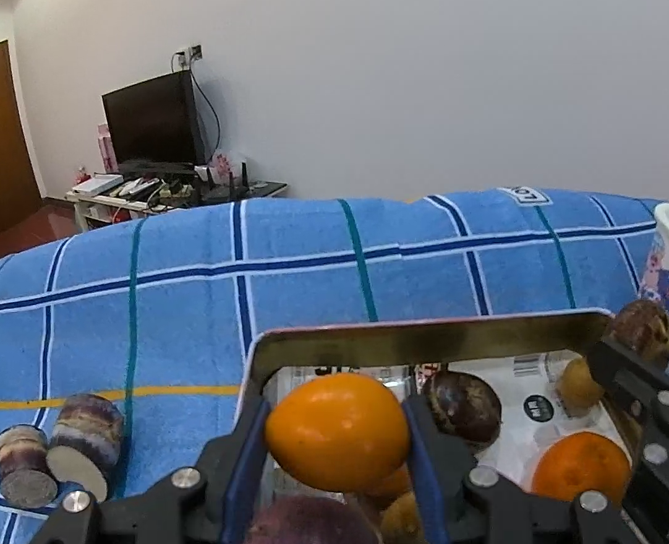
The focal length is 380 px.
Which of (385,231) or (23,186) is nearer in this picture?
(385,231)

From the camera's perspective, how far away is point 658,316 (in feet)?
0.359

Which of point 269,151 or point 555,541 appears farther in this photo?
point 269,151

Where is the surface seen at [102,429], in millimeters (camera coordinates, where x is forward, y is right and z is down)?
(150, -116, 75)

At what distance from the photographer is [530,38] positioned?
82.3 cm

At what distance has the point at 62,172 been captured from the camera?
2736 millimetres

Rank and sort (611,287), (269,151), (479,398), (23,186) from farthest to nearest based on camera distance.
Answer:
(23,186) → (269,151) → (611,287) → (479,398)

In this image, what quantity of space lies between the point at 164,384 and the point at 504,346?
19.8 centimetres

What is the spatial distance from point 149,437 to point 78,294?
12.7cm

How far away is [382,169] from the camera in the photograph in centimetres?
129.7

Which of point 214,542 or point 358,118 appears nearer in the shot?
point 214,542

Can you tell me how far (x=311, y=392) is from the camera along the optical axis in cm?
9.9

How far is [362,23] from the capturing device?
3.464 feet

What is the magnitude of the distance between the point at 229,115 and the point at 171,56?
0.501m

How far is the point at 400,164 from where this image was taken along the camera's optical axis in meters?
1.253

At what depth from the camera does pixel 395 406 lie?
0.327 feet

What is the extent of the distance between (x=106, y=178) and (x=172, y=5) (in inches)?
41.36

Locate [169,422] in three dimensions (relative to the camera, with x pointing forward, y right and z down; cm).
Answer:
(18.2, -9.1, 8.1)

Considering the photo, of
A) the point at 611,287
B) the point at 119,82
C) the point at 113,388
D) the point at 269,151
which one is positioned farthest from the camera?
the point at 119,82

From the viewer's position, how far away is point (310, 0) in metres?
1.088

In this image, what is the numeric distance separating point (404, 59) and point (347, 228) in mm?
1054

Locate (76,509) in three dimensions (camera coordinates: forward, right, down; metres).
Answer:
(0.055, -0.056, 0.049)

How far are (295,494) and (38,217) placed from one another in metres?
4.324
